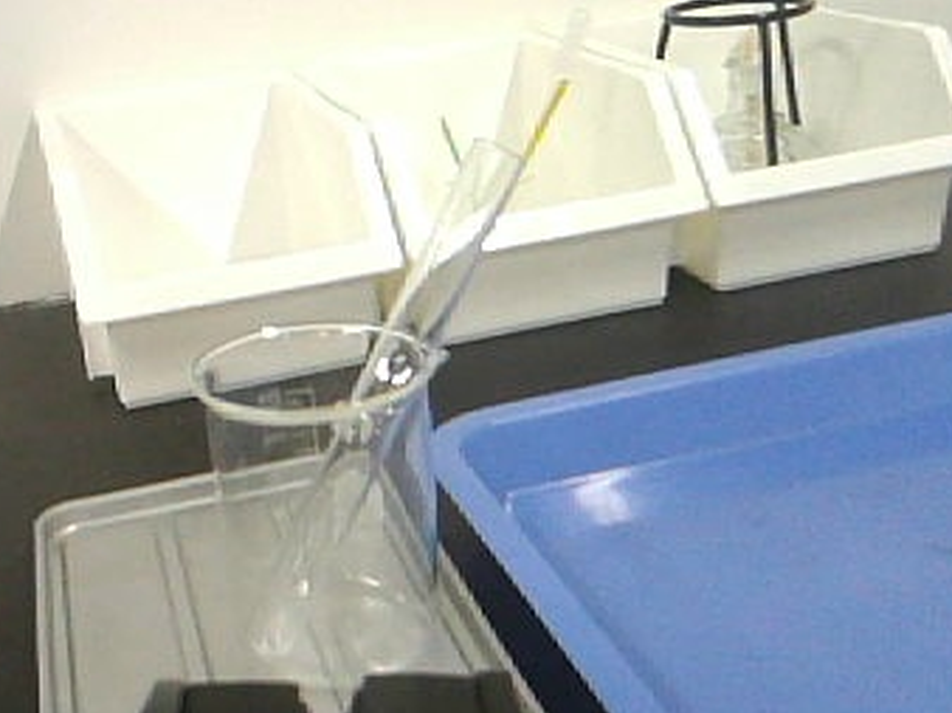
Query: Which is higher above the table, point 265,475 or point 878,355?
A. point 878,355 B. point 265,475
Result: B. point 265,475
